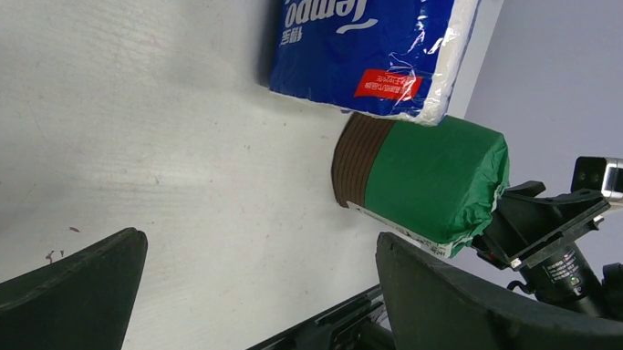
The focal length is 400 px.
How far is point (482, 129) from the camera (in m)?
0.326
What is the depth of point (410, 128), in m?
0.339
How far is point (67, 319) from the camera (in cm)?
9.5
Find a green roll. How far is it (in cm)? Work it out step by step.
Pixel: (420, 175)
Opposite edges: (342, 134), (494, 206)
Size in pixels = √((494 - 342)² + (206 - 134)²) = 168 px
Actual size ≈ 14.1 cm
Depth = focal length · actual size / size in pixels = 400 · 14.1 / 168 = 33.6 cm
